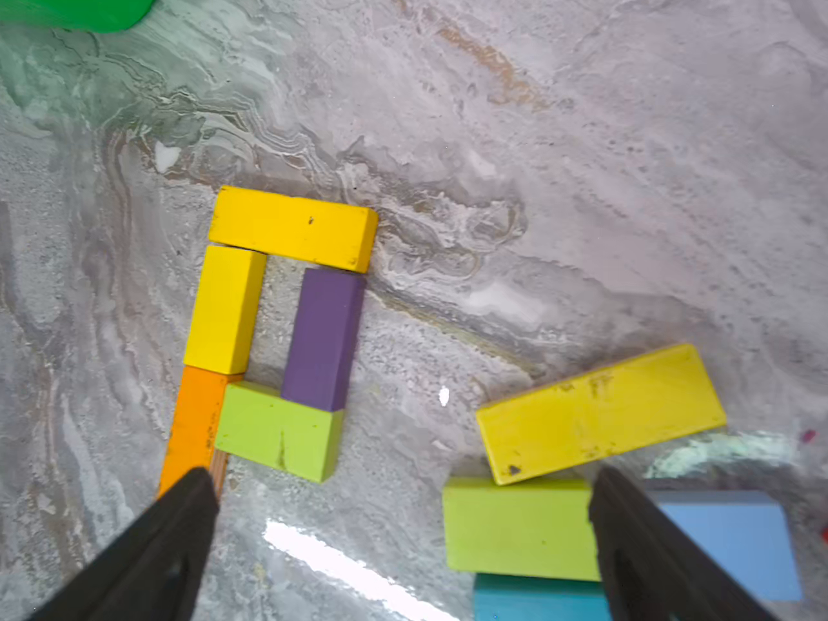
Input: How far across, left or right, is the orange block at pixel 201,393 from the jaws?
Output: 8.8 cm left.
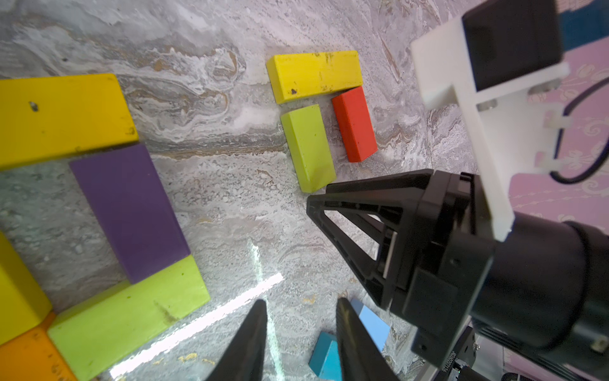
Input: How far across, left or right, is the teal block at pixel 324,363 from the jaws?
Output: 2.0 cm right.
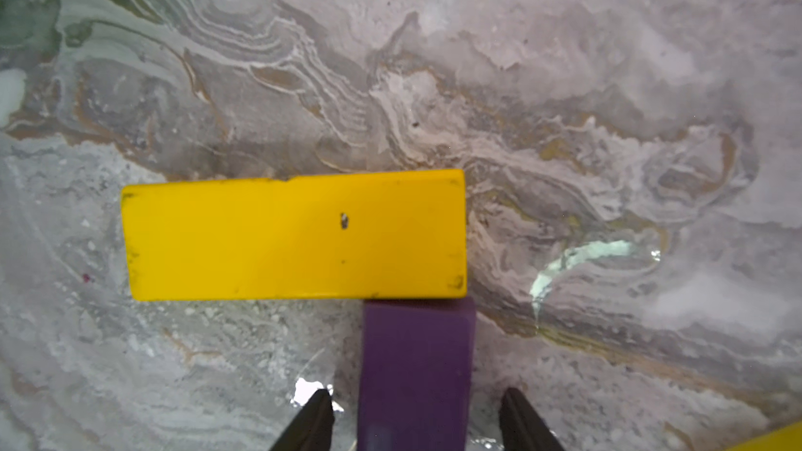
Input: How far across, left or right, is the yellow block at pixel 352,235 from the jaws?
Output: 1.6 cm left.
